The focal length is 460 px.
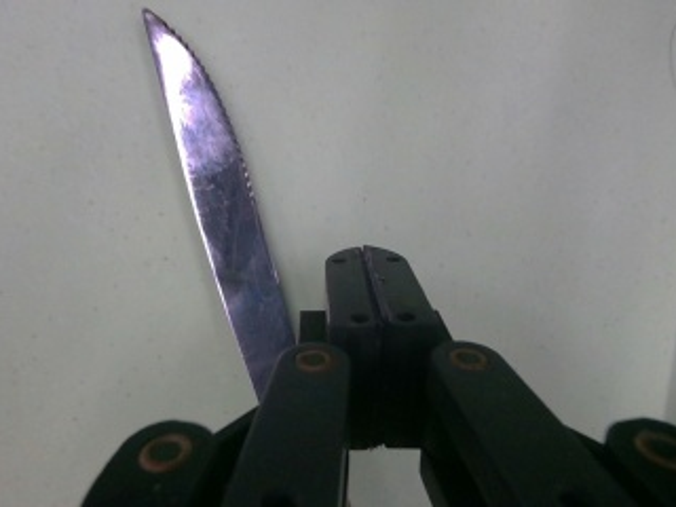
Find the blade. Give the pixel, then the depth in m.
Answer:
(218,191), 0.125 m

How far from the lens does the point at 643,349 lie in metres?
0.138

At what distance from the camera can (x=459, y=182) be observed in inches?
5.43

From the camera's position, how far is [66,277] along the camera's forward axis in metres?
0.118

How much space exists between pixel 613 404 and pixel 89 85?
0.176 meters

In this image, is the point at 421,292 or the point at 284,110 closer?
the point at 421,292

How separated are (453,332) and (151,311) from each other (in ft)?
0.273

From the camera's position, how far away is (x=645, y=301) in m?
0.140

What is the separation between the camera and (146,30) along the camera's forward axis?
0.427 ft

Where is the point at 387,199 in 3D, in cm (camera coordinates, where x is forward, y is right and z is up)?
(13.4, 1.4, 1.6)

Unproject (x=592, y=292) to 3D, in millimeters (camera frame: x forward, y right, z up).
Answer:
(139, 76, -12)

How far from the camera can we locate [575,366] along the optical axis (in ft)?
0.441

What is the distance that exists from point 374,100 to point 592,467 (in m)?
0.113

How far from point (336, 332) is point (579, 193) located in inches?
4.11

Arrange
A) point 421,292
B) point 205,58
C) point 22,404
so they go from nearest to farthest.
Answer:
1. point 421,292
2. point 22,404
3. point 205,58

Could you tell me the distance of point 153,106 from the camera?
0.128 m

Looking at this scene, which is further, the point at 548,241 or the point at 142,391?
the point at 548,241

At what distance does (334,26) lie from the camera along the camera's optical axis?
14.0 cm
